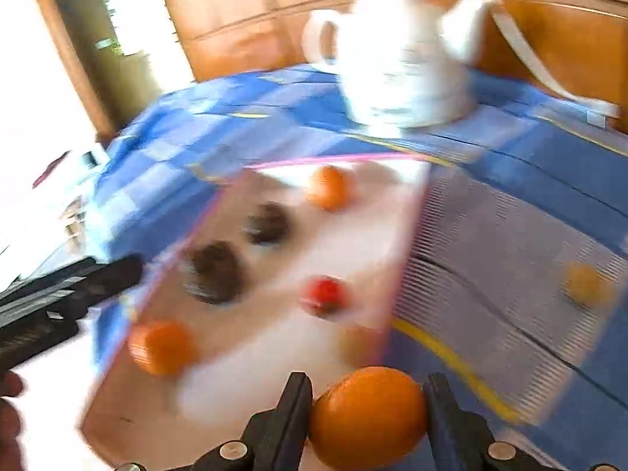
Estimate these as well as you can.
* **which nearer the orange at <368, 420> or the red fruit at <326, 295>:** The orange
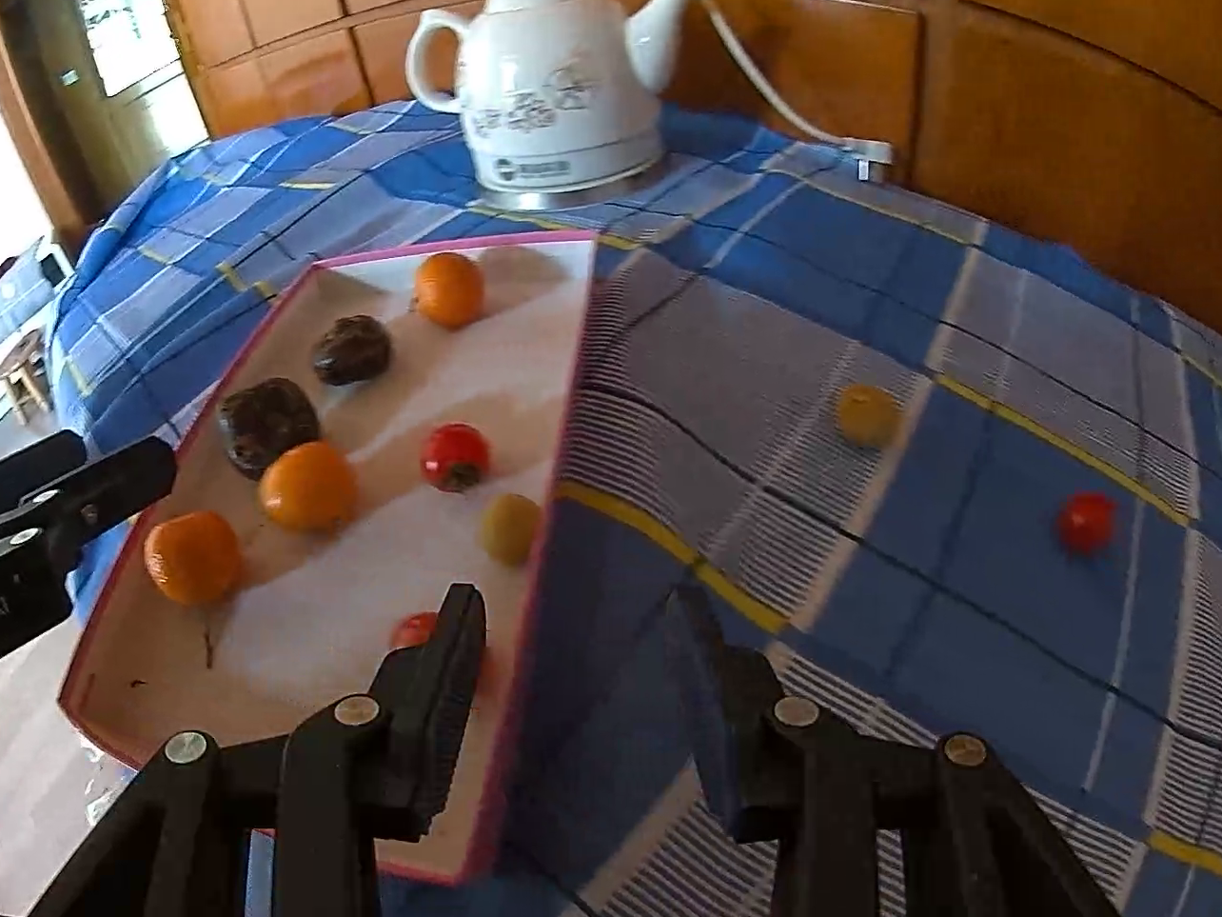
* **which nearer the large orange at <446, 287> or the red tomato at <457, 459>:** The red tomato
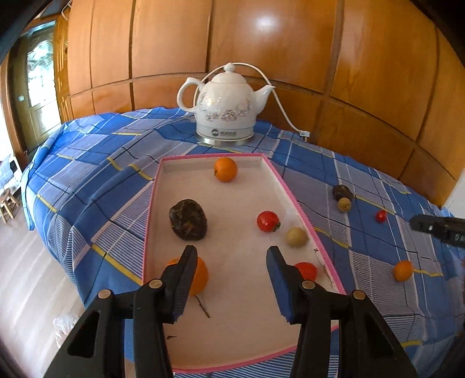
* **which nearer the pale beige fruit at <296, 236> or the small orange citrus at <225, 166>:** The pale beige fruit
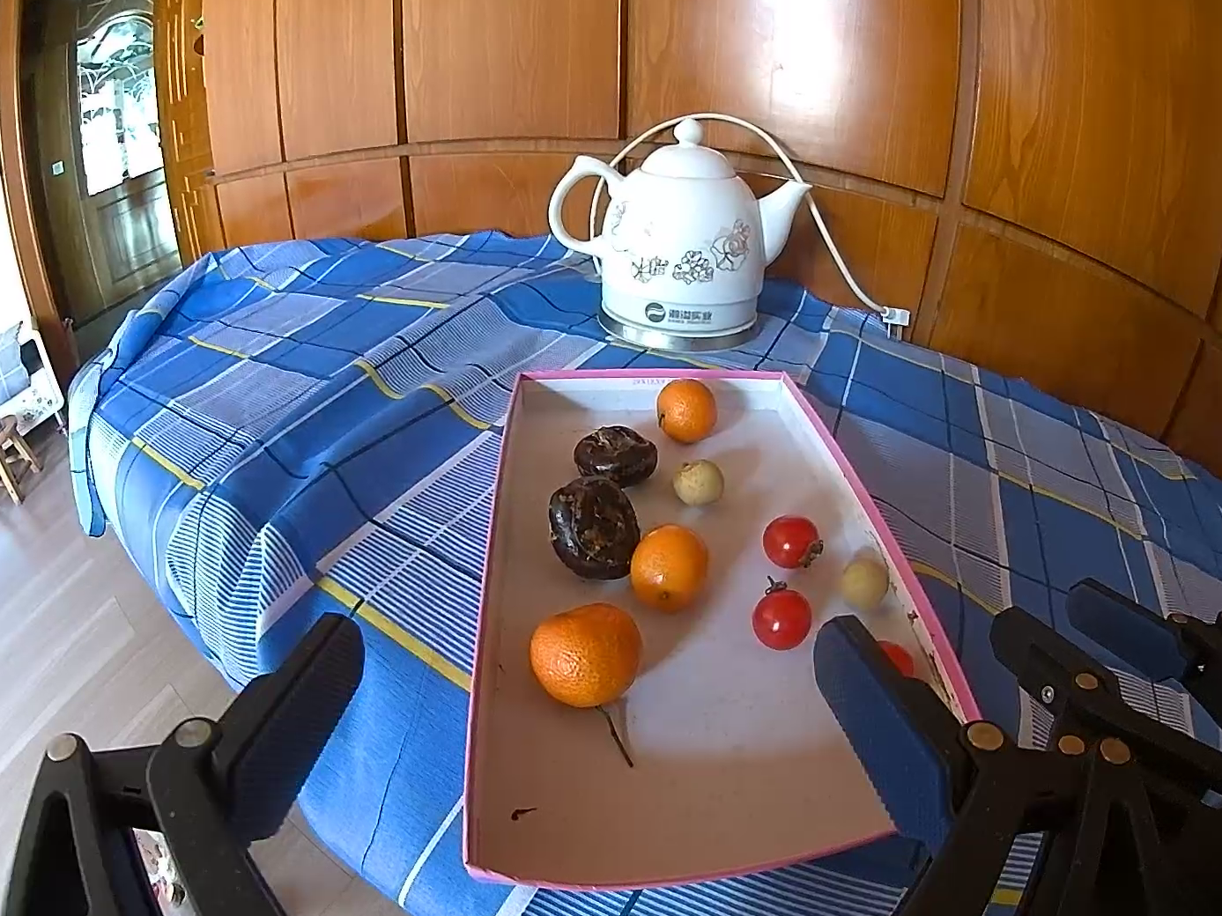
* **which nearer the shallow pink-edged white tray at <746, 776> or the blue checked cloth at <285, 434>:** The shallow pink-edged white tray
